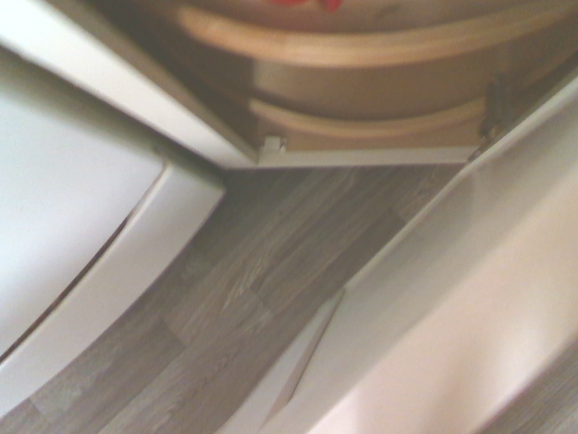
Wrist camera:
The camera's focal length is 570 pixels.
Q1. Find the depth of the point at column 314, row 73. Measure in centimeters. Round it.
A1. 78 centimeters.

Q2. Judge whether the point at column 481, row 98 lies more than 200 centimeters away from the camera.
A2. No.

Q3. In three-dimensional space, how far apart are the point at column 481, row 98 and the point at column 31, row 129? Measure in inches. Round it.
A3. 22 inches.

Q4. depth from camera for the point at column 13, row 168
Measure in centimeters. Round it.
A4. 42 centimeters.

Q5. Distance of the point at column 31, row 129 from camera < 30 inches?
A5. Yes.

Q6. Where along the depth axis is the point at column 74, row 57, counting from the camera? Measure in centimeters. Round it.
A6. 37 centimeters.

